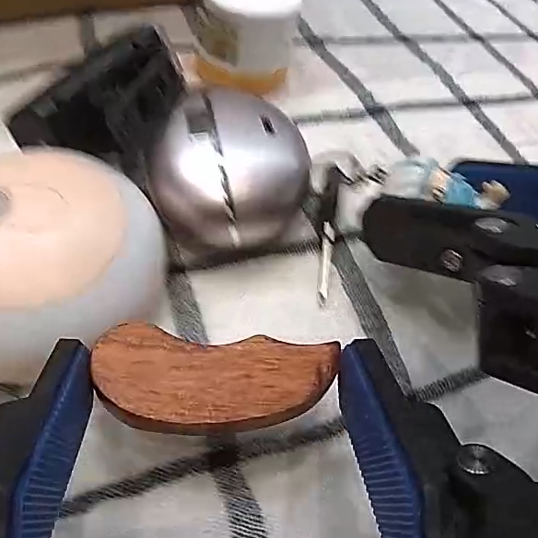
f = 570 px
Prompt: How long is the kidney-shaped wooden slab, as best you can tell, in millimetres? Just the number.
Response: 49

